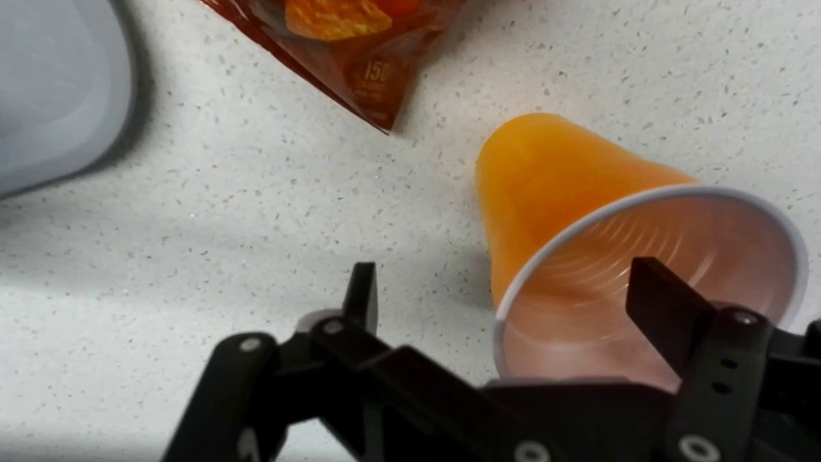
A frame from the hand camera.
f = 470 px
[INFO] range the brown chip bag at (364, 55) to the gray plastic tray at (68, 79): 13 centimeters.
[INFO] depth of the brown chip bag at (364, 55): 17 centimeters.
